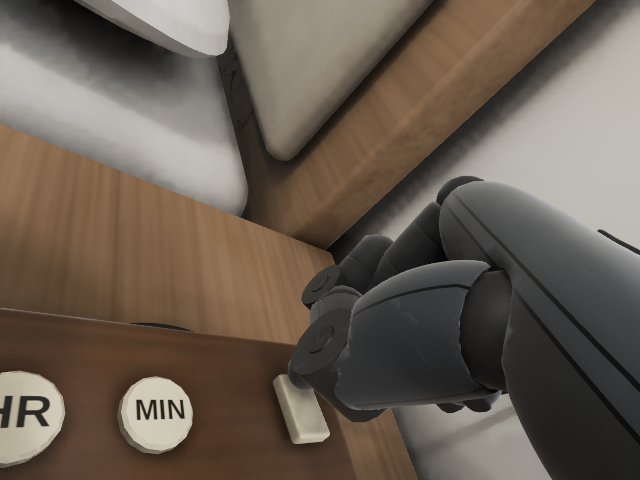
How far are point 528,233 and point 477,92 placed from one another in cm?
27.0

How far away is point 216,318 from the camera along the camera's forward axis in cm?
25.3

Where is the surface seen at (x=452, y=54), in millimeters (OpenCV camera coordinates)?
(98, -138, 309)

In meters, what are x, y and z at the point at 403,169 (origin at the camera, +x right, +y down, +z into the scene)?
(0.072, -0.061, 0.360)

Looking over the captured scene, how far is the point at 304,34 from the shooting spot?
408 mm

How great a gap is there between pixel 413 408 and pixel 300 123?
26.0 cm

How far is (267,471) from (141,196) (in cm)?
20.2

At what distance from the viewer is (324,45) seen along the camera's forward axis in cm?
37.5

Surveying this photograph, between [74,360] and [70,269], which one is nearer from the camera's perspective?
[74,360]

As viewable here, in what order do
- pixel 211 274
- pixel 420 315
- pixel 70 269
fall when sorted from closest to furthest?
pixel 420 315
pixel 70 269
pixel 211 274

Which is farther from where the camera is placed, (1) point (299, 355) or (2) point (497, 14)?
(2) point (497, 14)

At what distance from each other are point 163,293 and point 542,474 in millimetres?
246

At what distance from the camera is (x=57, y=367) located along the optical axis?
115mm

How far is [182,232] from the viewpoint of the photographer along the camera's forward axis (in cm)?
28.2

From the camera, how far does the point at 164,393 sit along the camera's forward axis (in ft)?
0.414

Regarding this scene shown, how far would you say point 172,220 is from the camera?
0.929 ft

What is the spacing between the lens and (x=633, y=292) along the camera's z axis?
6.3cm

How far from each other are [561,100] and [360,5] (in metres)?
0.178

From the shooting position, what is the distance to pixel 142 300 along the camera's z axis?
0.738ft

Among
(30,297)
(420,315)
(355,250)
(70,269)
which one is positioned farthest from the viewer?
(70,269)

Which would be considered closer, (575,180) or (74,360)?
(74,360)

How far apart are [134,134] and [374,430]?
0.935 ft

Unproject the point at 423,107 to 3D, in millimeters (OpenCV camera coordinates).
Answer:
(79, -101, 319)
